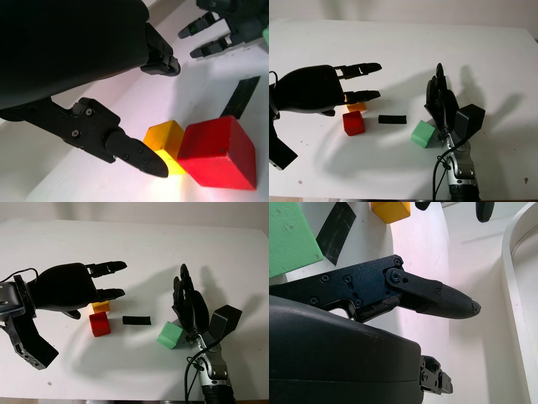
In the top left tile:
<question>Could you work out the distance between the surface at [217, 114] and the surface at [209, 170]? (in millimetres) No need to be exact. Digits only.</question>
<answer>112</answer>
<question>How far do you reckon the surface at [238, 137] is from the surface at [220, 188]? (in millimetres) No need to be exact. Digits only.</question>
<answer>57</answer>
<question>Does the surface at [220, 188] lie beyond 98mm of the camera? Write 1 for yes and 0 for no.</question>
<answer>1</answer>
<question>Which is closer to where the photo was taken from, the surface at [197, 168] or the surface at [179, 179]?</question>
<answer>surface at [197, 168]</answer>
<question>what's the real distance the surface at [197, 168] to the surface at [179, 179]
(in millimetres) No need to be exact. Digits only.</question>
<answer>60</answer>
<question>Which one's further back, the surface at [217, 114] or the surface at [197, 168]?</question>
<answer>surface at [217, 114]</answer>
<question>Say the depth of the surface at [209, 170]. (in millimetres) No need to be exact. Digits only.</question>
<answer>147</answer>
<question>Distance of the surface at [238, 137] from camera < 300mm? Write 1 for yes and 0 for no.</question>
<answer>1</answer>
